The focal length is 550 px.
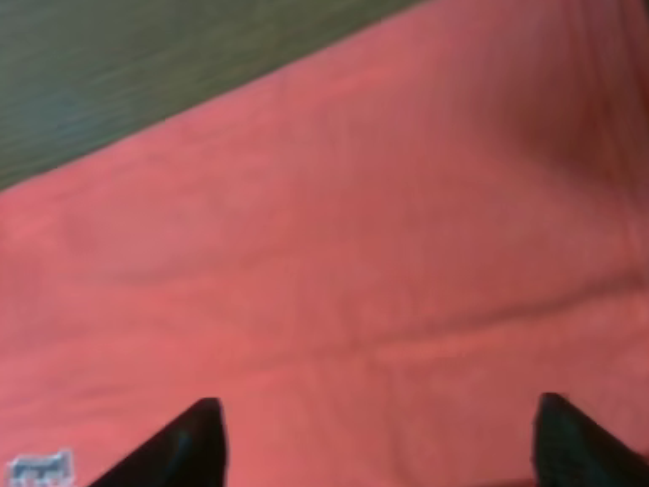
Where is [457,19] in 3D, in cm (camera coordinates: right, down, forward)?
(5.9, -9.8, 23.3)

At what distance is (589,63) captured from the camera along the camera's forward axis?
0.207m

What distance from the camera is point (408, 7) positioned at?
0.244m

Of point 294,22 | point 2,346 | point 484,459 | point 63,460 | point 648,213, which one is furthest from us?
point 2,346

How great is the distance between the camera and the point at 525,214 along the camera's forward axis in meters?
0.214

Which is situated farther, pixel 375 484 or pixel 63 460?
pixel 63 460

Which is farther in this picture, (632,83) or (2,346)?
(2,346)

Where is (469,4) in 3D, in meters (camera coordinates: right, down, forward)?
(0.063, -0.104, 0.231)

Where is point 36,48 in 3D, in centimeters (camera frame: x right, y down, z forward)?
(-17.8, -12.2, 35.5)

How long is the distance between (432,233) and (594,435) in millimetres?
159

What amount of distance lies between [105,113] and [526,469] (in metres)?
0.286

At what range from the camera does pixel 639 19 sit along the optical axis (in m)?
0.200

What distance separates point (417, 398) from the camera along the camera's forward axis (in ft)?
0.751

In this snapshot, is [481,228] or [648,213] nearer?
[648,213]

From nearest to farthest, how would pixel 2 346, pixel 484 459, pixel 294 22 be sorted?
pixel 484 459 < pixel 294 22 < pixel 2 346

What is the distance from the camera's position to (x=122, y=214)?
1.025 ft

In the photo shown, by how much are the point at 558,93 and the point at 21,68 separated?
1.064 feet

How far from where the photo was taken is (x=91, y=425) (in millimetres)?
310

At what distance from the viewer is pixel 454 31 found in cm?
23.3

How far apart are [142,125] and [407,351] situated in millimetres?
191

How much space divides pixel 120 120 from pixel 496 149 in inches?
8.31

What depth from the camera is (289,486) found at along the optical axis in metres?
0.253

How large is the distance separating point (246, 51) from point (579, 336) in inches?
8.18
